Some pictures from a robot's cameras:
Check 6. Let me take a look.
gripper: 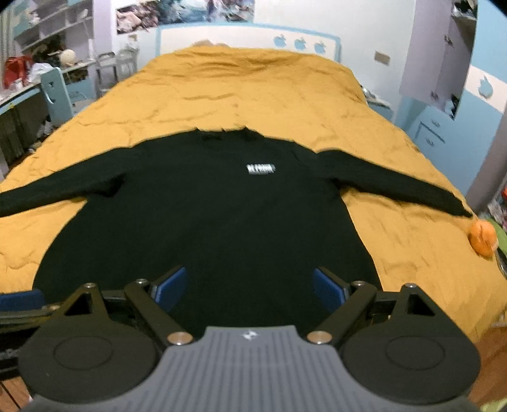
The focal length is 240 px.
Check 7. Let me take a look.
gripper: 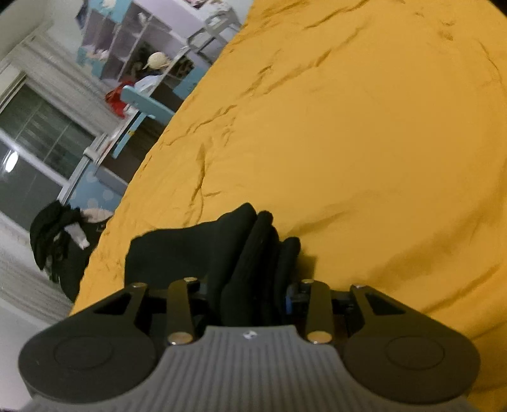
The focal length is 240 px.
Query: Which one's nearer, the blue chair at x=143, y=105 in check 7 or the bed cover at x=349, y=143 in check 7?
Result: the bed cover
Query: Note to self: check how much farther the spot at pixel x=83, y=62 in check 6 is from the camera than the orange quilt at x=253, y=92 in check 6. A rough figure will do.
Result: 18 centimeters
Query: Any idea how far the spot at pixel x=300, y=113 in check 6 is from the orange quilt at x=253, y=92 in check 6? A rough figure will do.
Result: 40 centimeters
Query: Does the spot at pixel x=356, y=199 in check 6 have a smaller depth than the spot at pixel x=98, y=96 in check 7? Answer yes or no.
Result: yes
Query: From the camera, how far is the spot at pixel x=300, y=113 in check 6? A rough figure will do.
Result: 93 centimeters
